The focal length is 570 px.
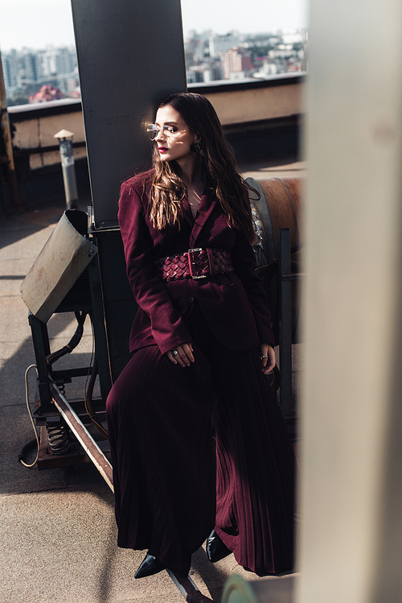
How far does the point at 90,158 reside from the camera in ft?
9.21

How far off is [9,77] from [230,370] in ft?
145

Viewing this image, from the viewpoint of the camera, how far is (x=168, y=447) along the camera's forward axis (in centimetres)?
224

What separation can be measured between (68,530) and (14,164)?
7.98 m

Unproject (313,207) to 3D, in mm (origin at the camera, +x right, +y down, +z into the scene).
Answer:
(81, -68, 412)

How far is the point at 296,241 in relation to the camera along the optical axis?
3230 millimetres

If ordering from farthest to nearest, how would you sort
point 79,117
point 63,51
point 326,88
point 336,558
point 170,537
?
point 63,51 → point 79,117 → point 170,537 → point 336,558 → point 326,88

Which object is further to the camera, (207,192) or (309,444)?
(207,192)

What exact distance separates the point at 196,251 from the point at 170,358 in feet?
1.45

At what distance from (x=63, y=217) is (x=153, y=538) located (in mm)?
1602

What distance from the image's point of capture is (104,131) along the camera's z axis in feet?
9.11

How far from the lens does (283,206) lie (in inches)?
129

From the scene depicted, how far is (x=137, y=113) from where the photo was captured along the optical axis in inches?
109

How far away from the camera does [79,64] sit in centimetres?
268

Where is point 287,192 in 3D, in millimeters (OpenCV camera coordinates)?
(500, -633, 3318)

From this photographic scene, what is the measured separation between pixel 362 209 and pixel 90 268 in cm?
255

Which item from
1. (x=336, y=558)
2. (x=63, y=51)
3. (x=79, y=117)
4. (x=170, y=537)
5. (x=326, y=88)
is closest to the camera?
(x=326, y=88)

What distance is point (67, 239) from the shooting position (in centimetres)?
285

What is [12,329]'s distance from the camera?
203 inches

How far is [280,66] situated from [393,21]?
57.5 ft

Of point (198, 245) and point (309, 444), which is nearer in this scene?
point (309, 444)

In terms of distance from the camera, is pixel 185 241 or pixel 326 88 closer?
pixel 326 88

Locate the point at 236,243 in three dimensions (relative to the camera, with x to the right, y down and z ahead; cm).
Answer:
(15, -25, 246)
